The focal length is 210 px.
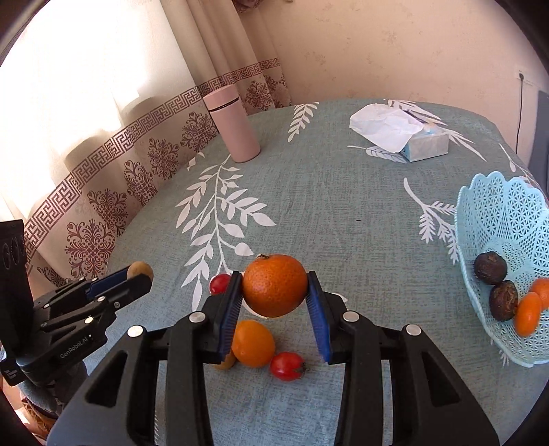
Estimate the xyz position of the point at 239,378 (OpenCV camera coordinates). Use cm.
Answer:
(-3.0, 14.0, 15.4)

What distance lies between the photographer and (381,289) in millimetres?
173

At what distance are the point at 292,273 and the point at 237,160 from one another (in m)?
0.37

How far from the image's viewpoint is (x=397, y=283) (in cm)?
17.1

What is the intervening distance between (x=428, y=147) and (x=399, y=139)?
5.7cm

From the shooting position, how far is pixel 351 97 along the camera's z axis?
93.1 cm

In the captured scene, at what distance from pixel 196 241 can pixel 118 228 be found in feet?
1.01

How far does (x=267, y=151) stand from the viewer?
42.3cm

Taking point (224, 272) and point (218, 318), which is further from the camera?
point (224, 272)

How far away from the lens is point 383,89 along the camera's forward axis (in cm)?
82.1

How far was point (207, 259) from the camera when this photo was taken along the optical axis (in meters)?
0.27

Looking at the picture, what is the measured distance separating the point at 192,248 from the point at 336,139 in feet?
1.05

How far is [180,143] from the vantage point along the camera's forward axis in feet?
1.87

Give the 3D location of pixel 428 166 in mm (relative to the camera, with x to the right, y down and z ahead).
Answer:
(237, -88, 248)

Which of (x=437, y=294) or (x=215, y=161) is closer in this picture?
(x=437, y=294)

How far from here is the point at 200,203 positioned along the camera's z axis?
14.07 inches

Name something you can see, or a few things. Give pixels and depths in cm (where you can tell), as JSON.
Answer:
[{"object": "mandarin", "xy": [274, 284], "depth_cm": 10.6}, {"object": "cherry tomato", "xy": [286, 365], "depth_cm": 13.7}, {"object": "brownish fruit", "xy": [226, 363]}]

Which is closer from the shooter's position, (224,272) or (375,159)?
(224,272)
